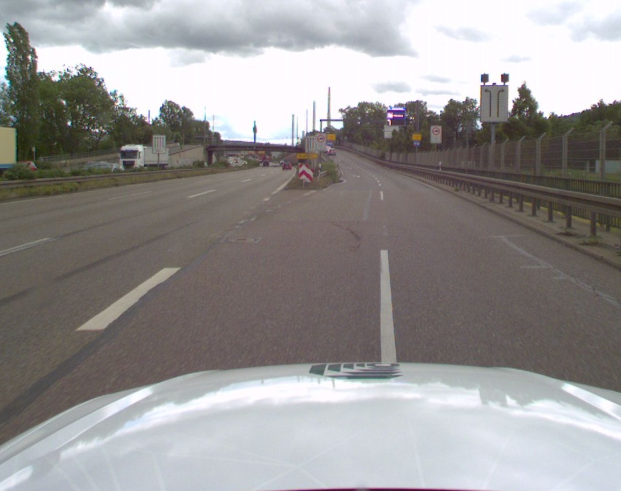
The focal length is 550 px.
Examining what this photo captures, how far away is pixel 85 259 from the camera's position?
9.02 metres

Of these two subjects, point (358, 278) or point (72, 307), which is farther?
point (358, 278)

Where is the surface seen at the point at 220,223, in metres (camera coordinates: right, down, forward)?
(-2.16, -0.60, 13.93)

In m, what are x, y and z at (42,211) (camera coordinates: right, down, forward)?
(-8.77, -1.23, 18.98)

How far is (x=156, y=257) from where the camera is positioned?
9099 millimetres

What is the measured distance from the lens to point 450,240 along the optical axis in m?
10.3

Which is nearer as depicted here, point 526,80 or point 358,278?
point 358,278

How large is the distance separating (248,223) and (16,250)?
5.17 metres

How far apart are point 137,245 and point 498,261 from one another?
21.1 feet

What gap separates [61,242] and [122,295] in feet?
17.3

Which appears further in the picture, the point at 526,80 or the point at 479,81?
the point at 526,80

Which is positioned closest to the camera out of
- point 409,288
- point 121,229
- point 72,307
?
point 72,307

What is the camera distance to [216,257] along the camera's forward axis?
8.85 m

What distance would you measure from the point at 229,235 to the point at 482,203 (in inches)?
405

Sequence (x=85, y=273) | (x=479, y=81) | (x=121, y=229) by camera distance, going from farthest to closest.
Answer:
(x=479, y=81)
(x=121, y=229)
(x=85, y=273)

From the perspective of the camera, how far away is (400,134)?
7269 cm

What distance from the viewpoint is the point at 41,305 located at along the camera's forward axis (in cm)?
621

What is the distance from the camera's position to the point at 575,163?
13.3 m

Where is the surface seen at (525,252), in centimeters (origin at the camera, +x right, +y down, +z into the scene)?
(350, 11, 881)

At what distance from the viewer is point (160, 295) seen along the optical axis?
6.44 meters

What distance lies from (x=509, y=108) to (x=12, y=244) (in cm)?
2047

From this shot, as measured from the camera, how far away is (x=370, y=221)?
13597mm

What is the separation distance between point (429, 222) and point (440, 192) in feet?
43.4
